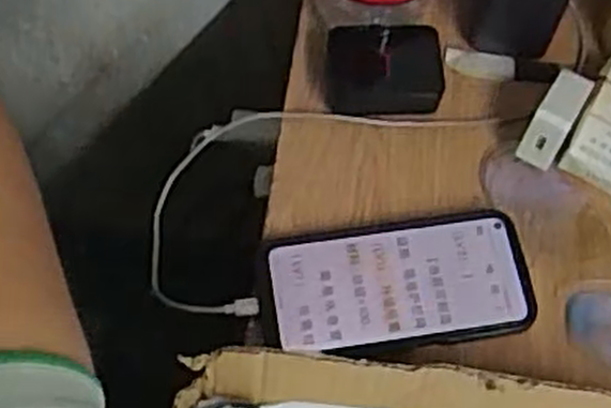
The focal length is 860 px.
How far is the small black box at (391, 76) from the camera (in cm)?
58.4
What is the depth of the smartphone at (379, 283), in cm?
52.8
